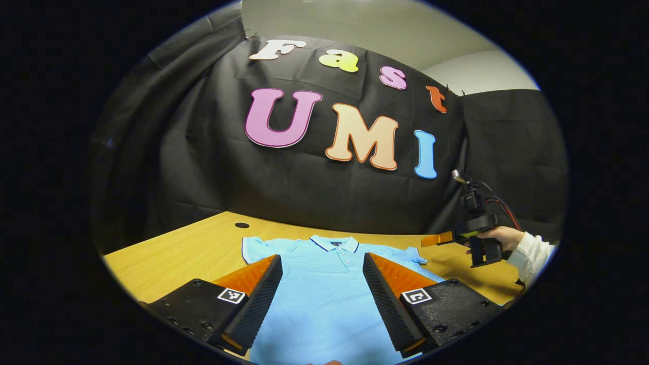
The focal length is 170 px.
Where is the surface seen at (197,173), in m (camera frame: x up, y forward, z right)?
(0.051, 0.558, -0.550)

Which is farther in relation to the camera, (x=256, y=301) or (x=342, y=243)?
(x=342, y=243)

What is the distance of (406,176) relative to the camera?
0.693 metres

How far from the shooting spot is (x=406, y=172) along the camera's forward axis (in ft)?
2.273

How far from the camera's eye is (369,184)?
2.225ft

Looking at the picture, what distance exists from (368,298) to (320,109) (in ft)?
2.417

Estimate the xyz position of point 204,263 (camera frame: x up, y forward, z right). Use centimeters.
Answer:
(-17.3, 21.5, -23.2)

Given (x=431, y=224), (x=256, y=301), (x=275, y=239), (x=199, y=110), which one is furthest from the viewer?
(x=431, y=224)

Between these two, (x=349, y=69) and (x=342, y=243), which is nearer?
(x=342, y=243)

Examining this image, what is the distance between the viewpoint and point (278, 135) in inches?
24.79

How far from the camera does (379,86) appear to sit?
0.673 meters

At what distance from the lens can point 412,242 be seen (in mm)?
597

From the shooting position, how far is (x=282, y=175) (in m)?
0.646

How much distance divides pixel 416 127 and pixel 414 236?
24.77 inches

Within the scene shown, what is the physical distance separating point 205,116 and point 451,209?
1377 millimetres

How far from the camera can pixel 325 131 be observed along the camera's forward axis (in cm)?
65.4

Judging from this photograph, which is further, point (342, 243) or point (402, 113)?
point (402, 113)

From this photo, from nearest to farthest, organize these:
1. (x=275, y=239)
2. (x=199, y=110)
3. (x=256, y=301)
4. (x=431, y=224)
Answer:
1. (x=256, y=301)
2. (x=275, y=239)
3. (x=199, y=110)
4. (x=431, y=224)

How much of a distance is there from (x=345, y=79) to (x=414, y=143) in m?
0.493

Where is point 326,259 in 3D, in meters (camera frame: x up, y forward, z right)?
(-0.224, 0.380, 0.006)

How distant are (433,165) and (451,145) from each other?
219 millimetres

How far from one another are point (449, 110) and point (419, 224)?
815 mm

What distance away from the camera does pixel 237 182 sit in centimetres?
61.7
